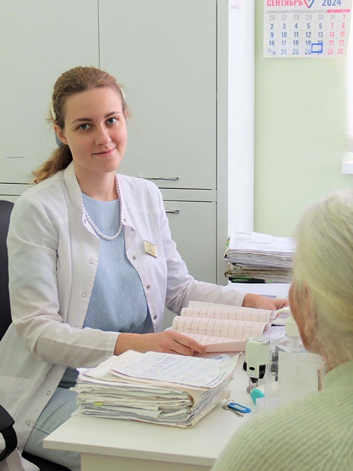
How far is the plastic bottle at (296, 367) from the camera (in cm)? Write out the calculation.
Endpoints: (290, 314), (270, 409)
Actual size ≈ 17.9 cm
Size in pixels = √((290 - 270)² + (409 - 314)²) = 97 px
Focal length ≈ 660 px
Distance from the camera = focal length × actual size / size in pixels = 660 × 17.9 / 97 = 121.8 cm
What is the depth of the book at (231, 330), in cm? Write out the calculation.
Endpoints: (173, 320), (269, 330)
Actual size ≈ 24.2 cm
Size in pixels = √((269 - 173)² + (330 - 320)²) = 97 px
Distance from the camera = focal length × actual size / size in pixels = 660 × 24.2 / 97 = 164.7 cm
